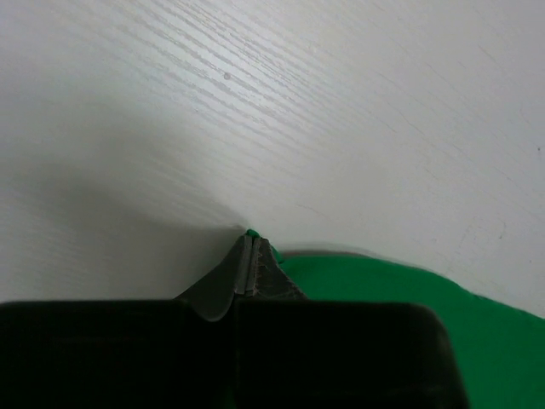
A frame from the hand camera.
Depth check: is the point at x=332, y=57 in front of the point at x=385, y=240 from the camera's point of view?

Yes

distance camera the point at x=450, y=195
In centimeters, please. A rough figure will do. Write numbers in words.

Twenty centimetres

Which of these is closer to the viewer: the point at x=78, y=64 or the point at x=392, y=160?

The point at x=78, y=64

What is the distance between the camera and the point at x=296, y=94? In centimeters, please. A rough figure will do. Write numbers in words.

Fifteen centimetres

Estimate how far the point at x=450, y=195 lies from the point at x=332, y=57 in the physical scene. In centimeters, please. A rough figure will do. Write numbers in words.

Eleven centimetres

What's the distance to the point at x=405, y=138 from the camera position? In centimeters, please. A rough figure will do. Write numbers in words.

Seventeen centimetres

